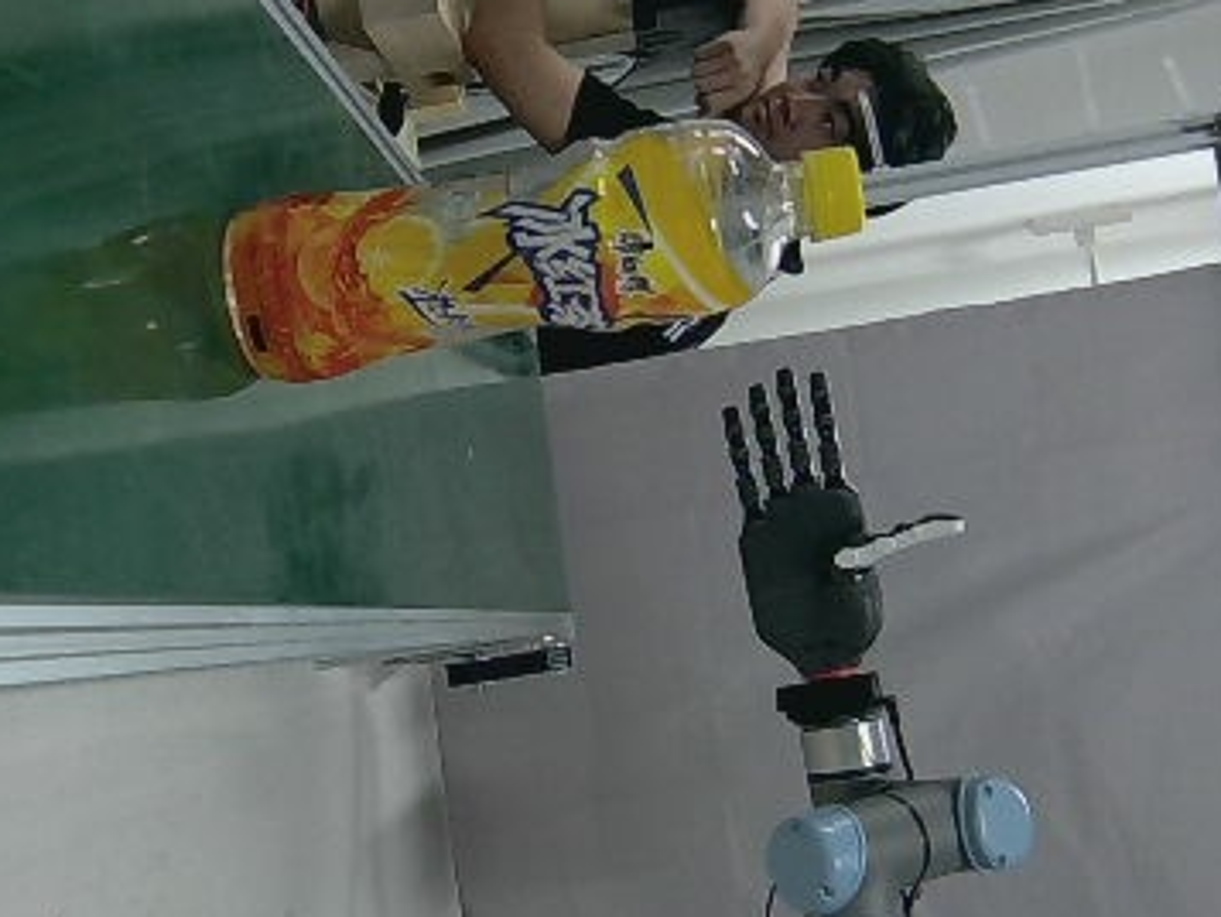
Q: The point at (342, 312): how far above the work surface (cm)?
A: 3.9 centimeters
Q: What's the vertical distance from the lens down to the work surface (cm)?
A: 16.1 centimeters
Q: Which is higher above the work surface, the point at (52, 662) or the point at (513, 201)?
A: The point at (513, 201)
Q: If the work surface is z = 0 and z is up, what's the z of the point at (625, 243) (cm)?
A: 13.9 centimeters
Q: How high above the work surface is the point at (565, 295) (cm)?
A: 11.6 centimeters
